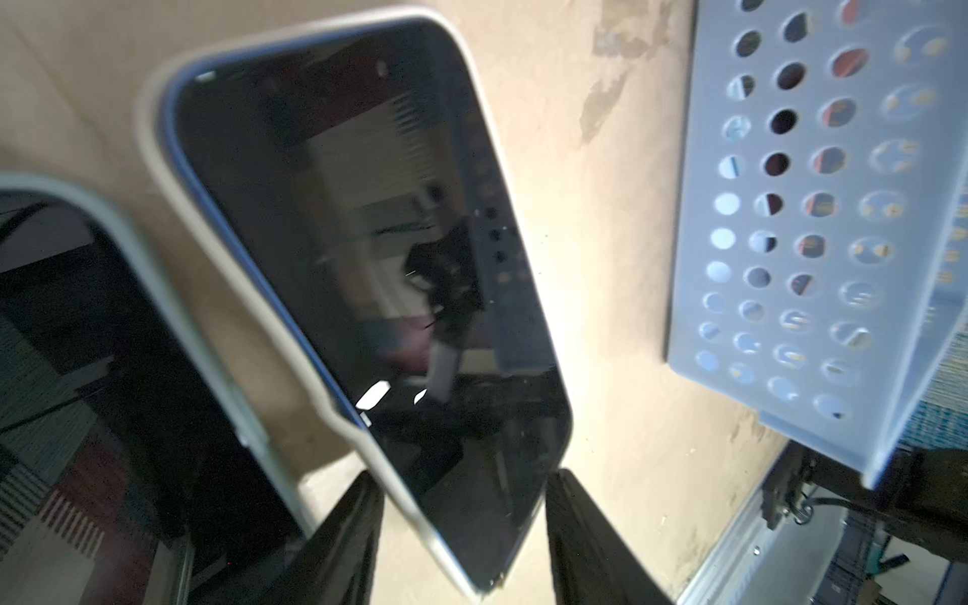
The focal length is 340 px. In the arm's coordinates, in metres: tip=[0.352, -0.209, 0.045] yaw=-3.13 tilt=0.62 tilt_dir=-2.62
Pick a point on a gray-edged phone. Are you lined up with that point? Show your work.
Gray-edged phone: at (367, 262)
Where the gripper would land, going straight down: (454, 467)
Offset right in the picture ≈ -0.022 m
Offset up in the picture ≈ 0.058 m
Picture right, in the arm's axes = (cos(yaw), sin(yaw)) = (cos(-3.13), sin(-3.13)) = (-1.000, -0.012)
Picture up, in the arm's axes = (-sin(yaw), cos(yaw)) = (0.012, -1.000)
Move = offset right × picture right + offset up × picture up = -0.022 × (-1.000, -0.012) + 0.058 × (0.012, -1.000) = (0.023, -0.058) m
Target = tip + move = (0.352, -0.209) + (0.023, -0.058) = (0.375, -0.267) m
Distance to move = √(0.023² + (-0.058)²) = 0.062 m
Lined up (within 0.02 m)? 0.062 ≥ 0.02, so no
